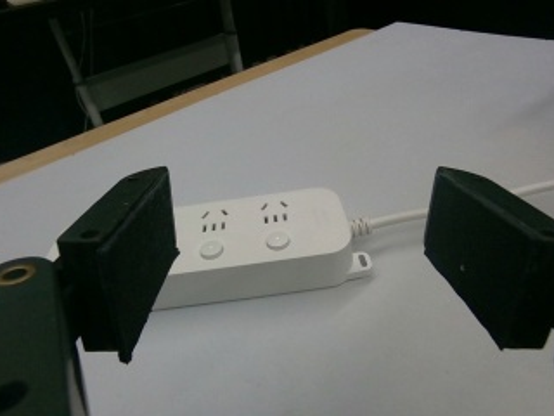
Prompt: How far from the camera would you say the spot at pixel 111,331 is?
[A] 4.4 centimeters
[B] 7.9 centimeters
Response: [B]

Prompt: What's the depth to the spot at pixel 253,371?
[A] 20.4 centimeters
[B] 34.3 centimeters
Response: [A]

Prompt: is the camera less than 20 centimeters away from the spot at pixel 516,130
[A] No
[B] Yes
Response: [A]

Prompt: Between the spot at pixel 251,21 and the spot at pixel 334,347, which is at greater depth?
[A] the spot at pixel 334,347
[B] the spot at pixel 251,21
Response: [B]

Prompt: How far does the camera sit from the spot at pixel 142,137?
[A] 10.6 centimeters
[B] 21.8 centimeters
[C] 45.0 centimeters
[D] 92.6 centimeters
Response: [C]

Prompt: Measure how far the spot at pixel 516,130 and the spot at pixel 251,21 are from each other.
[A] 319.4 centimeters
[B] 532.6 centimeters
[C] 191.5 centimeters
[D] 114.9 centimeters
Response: [C]

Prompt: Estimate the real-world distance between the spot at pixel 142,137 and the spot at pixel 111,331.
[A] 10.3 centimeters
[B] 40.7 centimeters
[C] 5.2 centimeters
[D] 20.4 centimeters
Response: [B]

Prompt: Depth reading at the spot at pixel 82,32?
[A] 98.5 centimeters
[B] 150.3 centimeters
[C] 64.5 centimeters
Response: [B]

